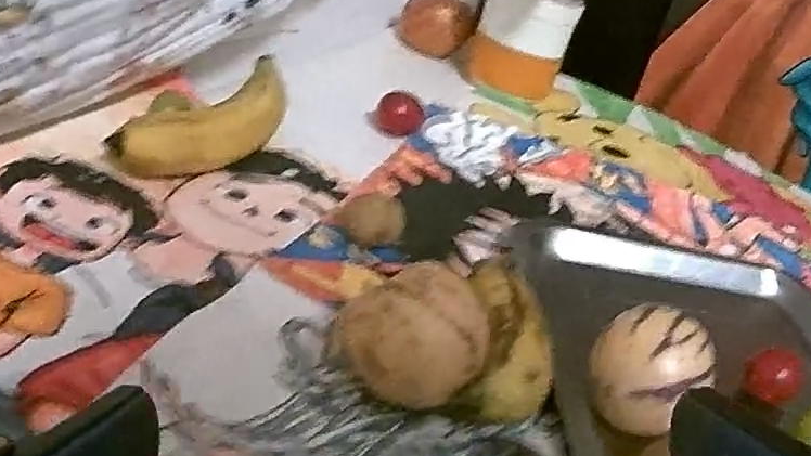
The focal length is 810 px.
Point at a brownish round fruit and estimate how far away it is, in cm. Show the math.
Pixel: (415, 336)
Endpoints: (358, 378), (477, 299)
Size in the image = √((477 − 358)² + (378 − 299)²) = 143 px
Actual size ≈ 4.9 cm
Distance from the camera = focal length × actual size / size in the image = 810 × 4.9 / 143 = 27.8 cm
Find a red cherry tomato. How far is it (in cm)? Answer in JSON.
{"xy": [397, 116], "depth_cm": 52.7}
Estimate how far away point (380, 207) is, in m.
0.380
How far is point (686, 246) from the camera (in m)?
0.470
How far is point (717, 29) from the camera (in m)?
0.906
